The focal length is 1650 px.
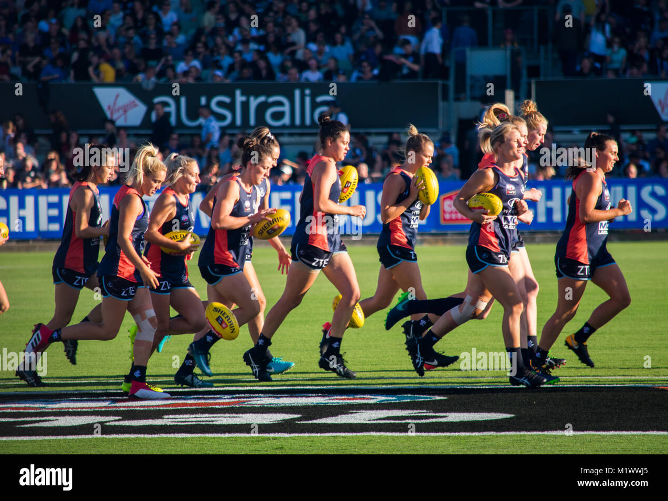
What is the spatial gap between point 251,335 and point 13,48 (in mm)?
36256

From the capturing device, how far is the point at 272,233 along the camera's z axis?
1466cm

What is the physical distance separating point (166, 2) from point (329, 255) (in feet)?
124

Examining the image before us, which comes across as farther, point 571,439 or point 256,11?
point 256,11

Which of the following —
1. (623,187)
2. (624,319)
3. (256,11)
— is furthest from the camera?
(256,11)

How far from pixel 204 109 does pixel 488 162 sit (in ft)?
99.5

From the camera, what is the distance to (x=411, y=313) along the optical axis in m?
15.2

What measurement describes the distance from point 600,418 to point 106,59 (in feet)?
126

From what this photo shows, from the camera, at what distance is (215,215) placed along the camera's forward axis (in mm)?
14031

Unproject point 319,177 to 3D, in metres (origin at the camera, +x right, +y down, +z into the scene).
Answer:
(-0.12, -0.63, 14.28)

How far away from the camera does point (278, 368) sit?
14750 mm

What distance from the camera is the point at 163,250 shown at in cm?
1387

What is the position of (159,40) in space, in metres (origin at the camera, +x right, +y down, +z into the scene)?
(-5.23, -6.31, 49.41)

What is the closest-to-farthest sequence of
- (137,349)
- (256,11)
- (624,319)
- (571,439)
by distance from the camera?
(571,439)
(137,349)
(624,319)
(256,11)

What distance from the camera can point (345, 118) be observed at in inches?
1772

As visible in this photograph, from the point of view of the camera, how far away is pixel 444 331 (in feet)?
47.6

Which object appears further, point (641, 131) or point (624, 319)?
point (641, 131)

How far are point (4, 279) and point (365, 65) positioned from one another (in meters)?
18.2

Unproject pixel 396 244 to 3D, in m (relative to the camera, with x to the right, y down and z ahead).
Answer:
(0.59, -0.05, 15.55)

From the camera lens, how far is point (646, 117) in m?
44.8

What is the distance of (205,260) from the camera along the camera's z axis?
46.8 ft

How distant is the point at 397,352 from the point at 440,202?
23816 millimetres

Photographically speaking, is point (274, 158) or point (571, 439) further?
point (274, 158)
